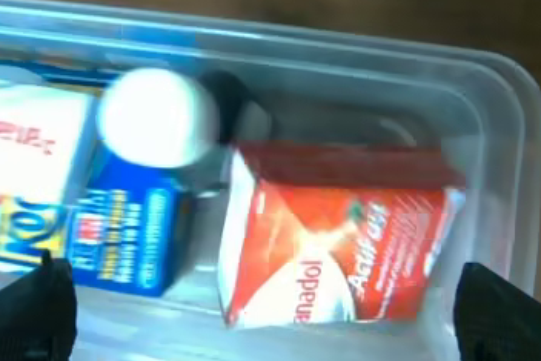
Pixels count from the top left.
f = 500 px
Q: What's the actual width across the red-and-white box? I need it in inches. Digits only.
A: 3.3
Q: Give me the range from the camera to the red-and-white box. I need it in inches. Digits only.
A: 7.3
